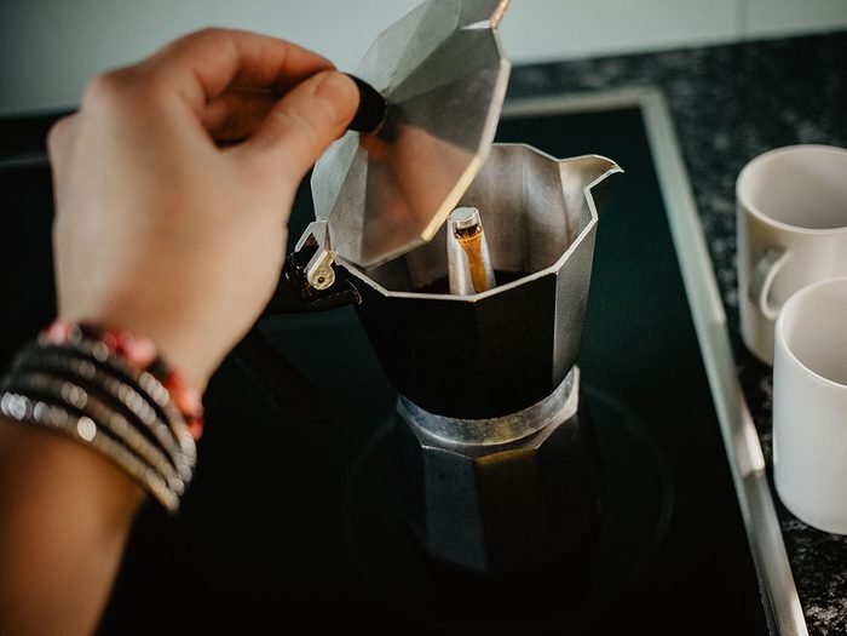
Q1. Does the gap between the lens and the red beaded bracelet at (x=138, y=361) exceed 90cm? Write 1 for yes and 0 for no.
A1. 0

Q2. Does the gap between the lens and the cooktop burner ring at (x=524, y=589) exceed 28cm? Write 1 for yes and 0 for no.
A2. 1

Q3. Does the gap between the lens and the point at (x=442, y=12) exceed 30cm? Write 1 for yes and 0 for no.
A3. 1

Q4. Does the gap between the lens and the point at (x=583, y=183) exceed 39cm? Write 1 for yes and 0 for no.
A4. 1

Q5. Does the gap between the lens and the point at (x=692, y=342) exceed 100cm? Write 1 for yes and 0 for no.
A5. 0

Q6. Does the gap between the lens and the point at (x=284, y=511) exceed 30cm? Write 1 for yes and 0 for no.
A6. 1

